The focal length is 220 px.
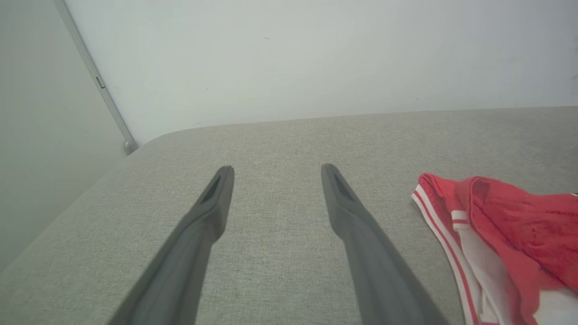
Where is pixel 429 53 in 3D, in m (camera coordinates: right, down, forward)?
(0.367, -0.268, 0.564)

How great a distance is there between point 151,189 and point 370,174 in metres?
0.315

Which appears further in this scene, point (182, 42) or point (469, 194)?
point (182, 42)

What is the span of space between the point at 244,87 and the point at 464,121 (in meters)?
0.548

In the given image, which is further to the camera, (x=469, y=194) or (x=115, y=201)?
(x=115, y=201)

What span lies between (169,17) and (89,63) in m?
0.312

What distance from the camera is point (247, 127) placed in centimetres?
49.1

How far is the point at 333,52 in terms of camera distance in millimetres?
587

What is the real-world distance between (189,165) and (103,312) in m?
0.219

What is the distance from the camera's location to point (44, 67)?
0.525 metres

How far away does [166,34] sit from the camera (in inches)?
23.64

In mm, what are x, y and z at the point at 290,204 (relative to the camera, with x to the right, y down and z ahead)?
(2, 58, 265)

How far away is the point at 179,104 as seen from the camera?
2.351 feet

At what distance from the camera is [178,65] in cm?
64.5

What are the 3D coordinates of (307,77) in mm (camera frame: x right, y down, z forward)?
(54, -225, 630)

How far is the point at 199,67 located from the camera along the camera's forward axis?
0.642m

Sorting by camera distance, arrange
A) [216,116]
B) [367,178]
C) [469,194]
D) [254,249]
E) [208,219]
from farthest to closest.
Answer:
[216,116] → [367,178] → [254,249] → [469,194] → [208,219]

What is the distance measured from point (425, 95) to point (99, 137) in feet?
3.299

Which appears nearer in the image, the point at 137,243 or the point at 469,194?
the point at 469,194

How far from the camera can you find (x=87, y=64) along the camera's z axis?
25.13 inches

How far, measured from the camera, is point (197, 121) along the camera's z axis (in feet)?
2.445

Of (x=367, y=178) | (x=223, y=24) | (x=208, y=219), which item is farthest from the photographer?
(x=223, y=24)

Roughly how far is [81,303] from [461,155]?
474 millimetres
